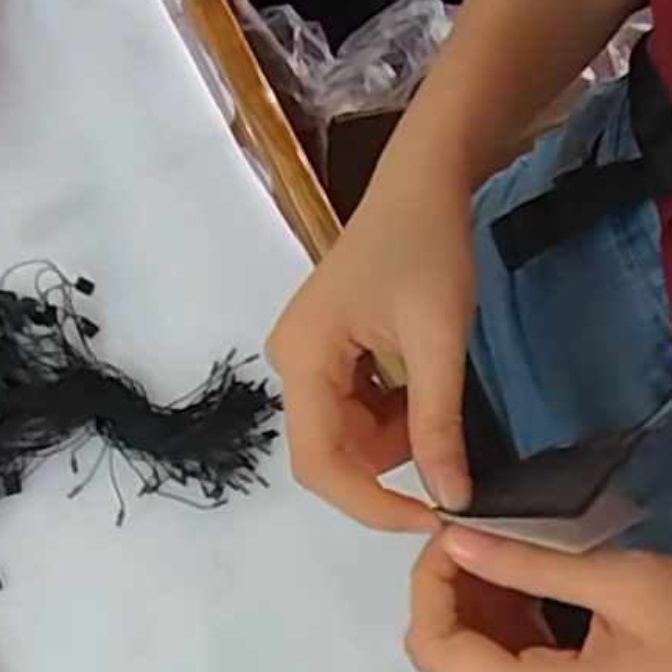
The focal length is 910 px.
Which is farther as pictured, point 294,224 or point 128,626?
point 294,224

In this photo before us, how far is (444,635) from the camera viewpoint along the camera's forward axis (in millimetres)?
276

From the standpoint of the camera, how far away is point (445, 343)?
11.89 inches

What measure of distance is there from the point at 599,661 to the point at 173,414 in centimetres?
25.2

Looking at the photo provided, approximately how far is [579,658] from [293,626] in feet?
0.61

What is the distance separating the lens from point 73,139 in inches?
19.69

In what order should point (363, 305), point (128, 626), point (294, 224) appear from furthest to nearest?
1. point (294, 224)
2. point (128, 626)
3. point (363, 305)

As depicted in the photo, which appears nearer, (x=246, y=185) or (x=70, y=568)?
(x=70, y=568)

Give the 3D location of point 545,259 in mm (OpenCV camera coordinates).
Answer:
(98, -36, 418)

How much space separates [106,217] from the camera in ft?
1.63

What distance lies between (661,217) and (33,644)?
336 mm

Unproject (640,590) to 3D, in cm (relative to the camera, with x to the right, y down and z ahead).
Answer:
(9.1, 7.6, 27.2)

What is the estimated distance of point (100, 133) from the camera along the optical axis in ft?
1.65

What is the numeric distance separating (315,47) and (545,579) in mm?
545

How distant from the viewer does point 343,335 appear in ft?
0.98

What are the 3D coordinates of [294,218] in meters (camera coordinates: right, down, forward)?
(-0.022, -0.064, 0.494)

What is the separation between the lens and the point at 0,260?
484mm

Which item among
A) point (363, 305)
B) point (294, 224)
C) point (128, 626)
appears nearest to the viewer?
point (363, 305)

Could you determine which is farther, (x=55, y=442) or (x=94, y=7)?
(x=94, y=7)

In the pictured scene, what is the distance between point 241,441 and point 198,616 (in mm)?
81

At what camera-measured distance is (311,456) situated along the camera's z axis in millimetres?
281

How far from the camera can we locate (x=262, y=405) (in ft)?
1.49

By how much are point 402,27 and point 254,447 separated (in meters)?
0.39
